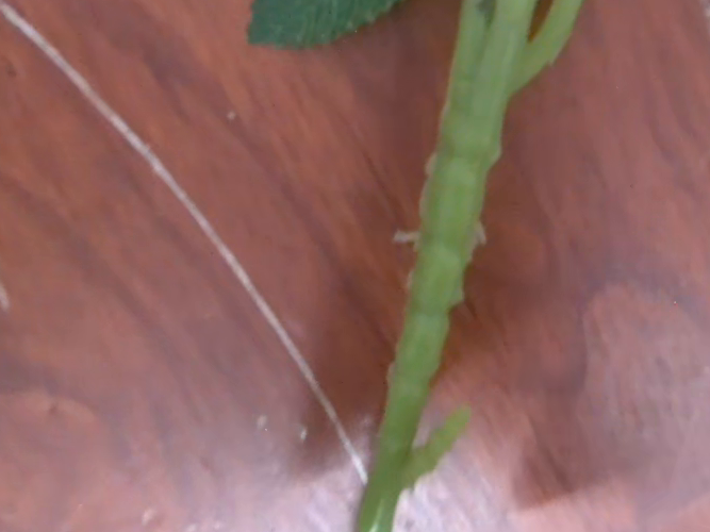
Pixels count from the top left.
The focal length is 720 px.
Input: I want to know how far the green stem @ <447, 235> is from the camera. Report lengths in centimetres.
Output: 9.6
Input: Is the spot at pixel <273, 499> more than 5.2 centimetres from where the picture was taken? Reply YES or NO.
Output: YES.
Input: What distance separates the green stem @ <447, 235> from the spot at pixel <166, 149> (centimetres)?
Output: 4.2
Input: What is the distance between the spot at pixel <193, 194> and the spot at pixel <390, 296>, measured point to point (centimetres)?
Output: 3.2
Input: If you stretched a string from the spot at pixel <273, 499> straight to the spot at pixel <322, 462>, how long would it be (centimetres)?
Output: 1.0
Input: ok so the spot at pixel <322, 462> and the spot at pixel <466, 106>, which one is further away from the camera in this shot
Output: spot at pixel <322, 462>
